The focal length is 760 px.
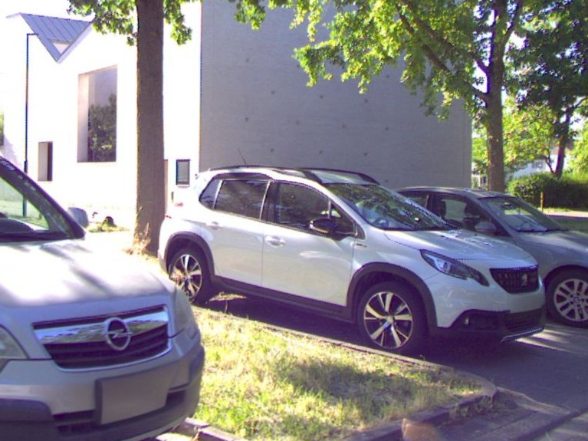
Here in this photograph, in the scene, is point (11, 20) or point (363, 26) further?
point (11, 20)

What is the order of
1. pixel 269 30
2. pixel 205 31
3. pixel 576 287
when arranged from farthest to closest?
pixel 269 30 → pixel 205 31 → pixel 576 287

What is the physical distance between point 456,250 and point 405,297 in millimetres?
620

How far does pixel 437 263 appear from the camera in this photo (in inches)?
265

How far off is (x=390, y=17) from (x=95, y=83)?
2751cm

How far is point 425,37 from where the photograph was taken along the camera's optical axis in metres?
19.9

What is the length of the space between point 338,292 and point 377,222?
0.73m

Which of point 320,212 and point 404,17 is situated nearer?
point 320,212

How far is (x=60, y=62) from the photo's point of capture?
38.3 metres

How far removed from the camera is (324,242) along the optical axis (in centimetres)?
737

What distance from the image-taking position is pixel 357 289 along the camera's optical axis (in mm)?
7184

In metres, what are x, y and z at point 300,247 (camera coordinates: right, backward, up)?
(0.03, -7.52, -0.24)

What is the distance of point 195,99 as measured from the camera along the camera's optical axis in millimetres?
28794

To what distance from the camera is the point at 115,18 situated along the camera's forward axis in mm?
14977

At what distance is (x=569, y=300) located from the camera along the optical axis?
29.8 ft

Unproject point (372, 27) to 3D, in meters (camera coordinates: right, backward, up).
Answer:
(2.09, -21.71, 5.14)

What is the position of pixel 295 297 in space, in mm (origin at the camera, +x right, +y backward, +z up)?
(-14, -7591, -710)

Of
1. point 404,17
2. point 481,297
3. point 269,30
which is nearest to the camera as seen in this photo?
point 481,297

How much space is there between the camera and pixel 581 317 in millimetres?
8959

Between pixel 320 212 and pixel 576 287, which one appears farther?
pixel 576 287

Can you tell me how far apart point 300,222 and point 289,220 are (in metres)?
0.14

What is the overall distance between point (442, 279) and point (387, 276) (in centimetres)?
48

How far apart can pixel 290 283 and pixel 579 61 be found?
25.7 meters
